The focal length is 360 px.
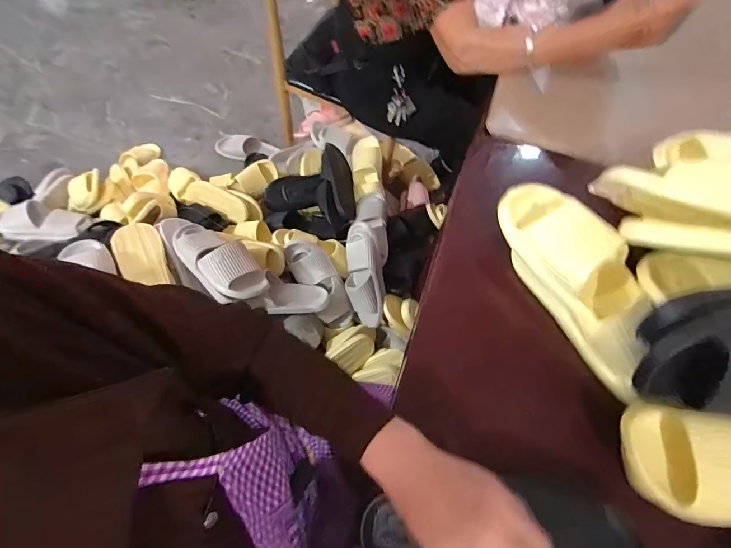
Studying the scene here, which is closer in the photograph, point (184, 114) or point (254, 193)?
point (254, 193)

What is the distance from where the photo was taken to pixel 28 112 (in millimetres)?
1581

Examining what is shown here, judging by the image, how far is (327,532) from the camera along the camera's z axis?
1.587 ft

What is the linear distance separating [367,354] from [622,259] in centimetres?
67.6

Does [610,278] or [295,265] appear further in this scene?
[295,265]

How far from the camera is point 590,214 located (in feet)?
1.457

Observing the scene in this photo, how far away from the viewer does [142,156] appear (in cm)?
144.0

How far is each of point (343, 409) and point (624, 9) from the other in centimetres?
70.5

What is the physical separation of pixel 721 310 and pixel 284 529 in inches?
16.62

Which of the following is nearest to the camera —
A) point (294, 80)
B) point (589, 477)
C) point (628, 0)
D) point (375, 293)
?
point (589, 477)

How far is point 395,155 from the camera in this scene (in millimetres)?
1462

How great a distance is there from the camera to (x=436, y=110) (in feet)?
3.306

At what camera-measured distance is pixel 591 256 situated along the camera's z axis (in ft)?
1.415

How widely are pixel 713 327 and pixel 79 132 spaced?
2.124 m

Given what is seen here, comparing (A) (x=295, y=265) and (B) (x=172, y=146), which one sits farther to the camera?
(B) (x=172, y=146)

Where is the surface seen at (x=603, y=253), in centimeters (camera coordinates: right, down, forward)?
(28.0, -2.5, 42.9)

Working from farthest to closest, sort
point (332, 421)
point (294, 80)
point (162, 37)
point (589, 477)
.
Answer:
point (162, 37), point (294, 80), point (589, 477), point (332, 421)

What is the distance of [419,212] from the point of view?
50.53 inches

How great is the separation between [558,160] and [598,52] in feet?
0.640

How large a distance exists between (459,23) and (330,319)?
2.507 ft

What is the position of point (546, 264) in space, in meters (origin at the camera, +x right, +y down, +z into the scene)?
(0.219, -0.012, 0.442)

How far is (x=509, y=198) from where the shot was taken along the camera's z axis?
0.456 metres

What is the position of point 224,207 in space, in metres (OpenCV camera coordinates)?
(-0.449, -0.211, 1.158)
